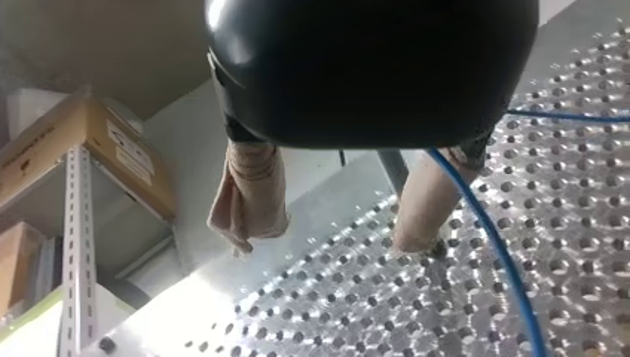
The camera sees the surface at (x=103, y=259) at a depth of 1.50 metres.
The camera sees the surface at (x=501, y=219) at a depth of 0.27 metres.
The camera sees the surface at (x=288, y=158) at a depth of 1.58 metres.
The camera sees the surface at (x=293, y=320) at a depth of 0.29 metres.
The camera sees the surface at (x=23, y=197) at a depth of 1.27 metres.
The camera sees the surface at (x=130, y=40) at a depth of 2.10 metres.
Relative to the camera, the surface at (x=563, y=265) sits at a depth of 0.24 metres.
The estimated distance from the surface at (x=130, y=40) to the surface at (x=23, y=197) is 1.10 metres.
